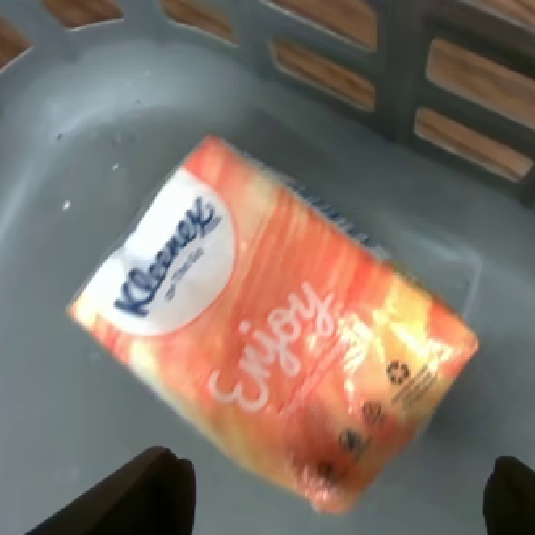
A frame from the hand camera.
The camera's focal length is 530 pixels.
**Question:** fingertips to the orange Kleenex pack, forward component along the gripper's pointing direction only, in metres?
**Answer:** 0.021 m.

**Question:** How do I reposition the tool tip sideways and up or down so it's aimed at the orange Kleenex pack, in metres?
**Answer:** 0.009 m to the left; 0.017 m up.

